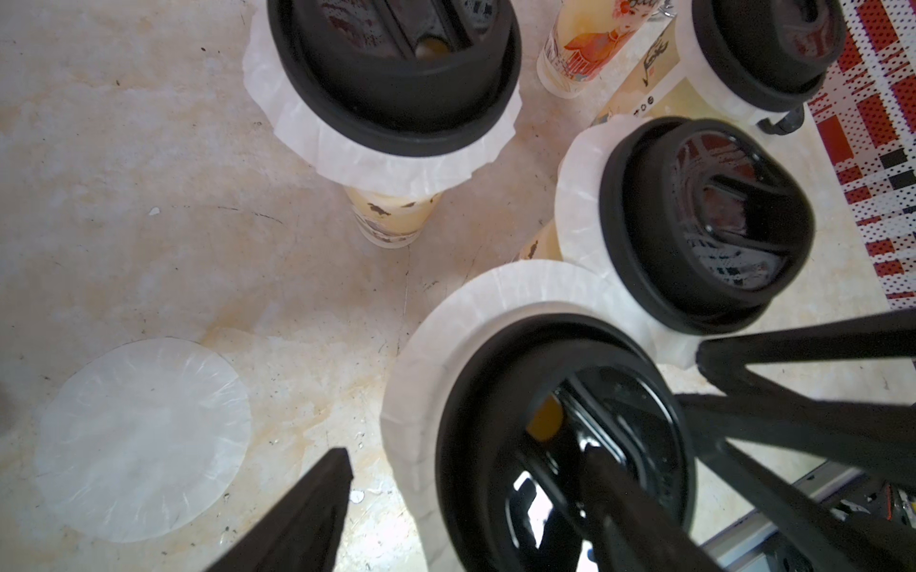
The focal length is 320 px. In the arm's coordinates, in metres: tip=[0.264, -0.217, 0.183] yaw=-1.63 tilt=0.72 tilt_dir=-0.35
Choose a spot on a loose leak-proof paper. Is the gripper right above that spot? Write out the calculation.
Loose leak-proof paper: at (144, 440)
Spot straight below the gripper: (463, 464)
Gap right in the image: about -0.174 m
Gap up in the image: about -0.020 m, after correcting for the viewing angle (in raw pixels, the point is above the landing spot)
Image right, in the arm's axes = (cos(yaw), sin(yaw)) = (cos(-1.63), sin(-1.63)) = (-0.059, -0.998)
Image up, in the arm's axes = (-sin(yaw), cos(yaw)) = (0.998, -0.059)
Move = gap right * image right + gap up * image up = -0.174 * (-0.059, -0.998) + (-0.020) * (0.998, -0.059) = (-0.010, 0.175) m
New position = tip + move = (0.264, -0.217) + (-0.010, 0.175) = (0.254, -0.042) m
Distance to move = sqrt((-0.010)^2 + 0.175^2) = 0.175 m
Lined up (within 0.02 m)? 0.175 >= 0.02, so no
